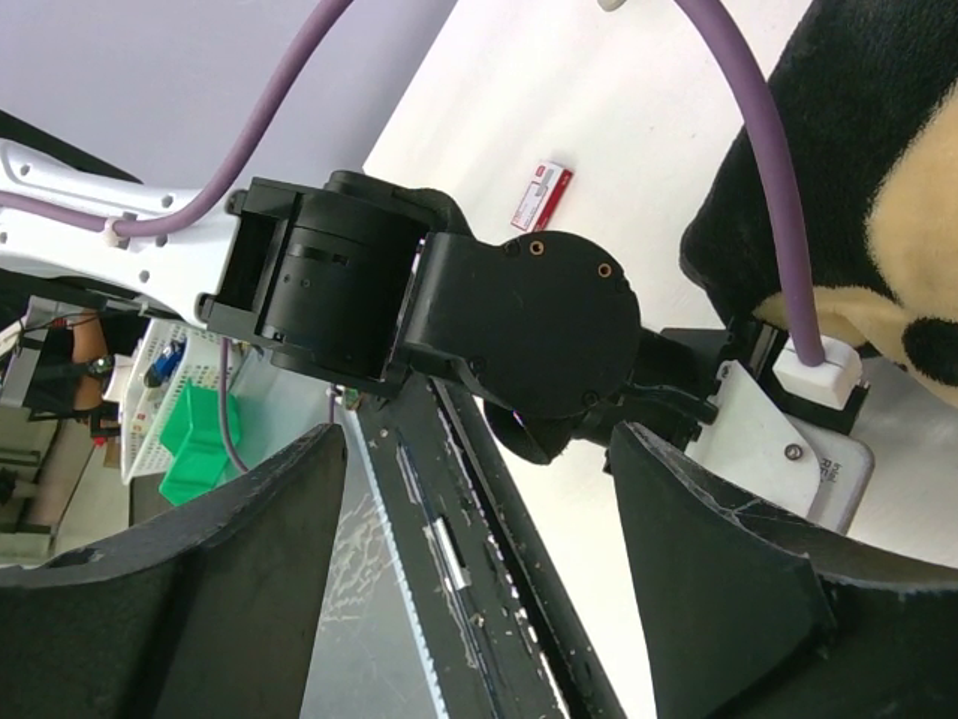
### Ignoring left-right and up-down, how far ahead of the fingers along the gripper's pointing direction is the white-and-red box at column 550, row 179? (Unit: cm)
39.2 cm more.

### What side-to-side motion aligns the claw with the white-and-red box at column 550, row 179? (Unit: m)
From here, 0.059 m right.

